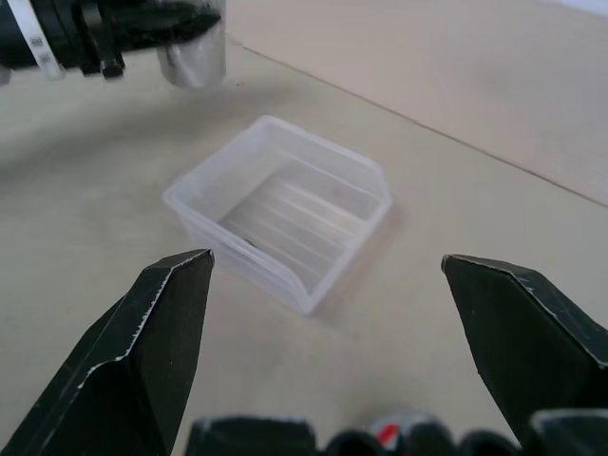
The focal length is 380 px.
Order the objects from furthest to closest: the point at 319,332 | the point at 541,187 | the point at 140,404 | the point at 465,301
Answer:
the point at 541,187
the point at 319,332
the point at 465,301
the point at 140,404

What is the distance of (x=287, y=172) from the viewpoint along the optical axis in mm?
324

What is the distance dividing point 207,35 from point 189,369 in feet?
0.821

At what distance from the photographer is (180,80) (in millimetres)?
279

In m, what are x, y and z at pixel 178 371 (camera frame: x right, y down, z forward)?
(-0.024, 0.029, 0.074)

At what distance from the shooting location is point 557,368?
0.207ft

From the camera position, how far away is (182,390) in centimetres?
7.6

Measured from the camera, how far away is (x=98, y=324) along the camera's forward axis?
6.4cm

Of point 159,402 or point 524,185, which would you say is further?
point 524,185

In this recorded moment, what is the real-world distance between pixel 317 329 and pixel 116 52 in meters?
0.222

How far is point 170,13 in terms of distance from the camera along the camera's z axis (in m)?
0.243

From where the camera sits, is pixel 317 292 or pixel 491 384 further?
pixel 317 292

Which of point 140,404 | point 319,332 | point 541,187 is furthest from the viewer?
point 541,187

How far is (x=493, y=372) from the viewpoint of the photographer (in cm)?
8.0

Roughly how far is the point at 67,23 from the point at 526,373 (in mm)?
286

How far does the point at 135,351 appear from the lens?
0.193ft

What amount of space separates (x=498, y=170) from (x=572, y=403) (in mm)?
331

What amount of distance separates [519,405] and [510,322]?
0.053ft

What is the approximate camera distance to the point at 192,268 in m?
0.086

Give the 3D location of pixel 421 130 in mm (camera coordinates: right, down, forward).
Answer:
(126, -101, 386)

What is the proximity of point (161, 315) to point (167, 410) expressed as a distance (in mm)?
18

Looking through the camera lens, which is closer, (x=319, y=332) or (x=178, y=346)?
(x=178, y=346)

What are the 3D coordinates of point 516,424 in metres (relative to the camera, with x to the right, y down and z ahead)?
(0.043, 0.039, 0.073)
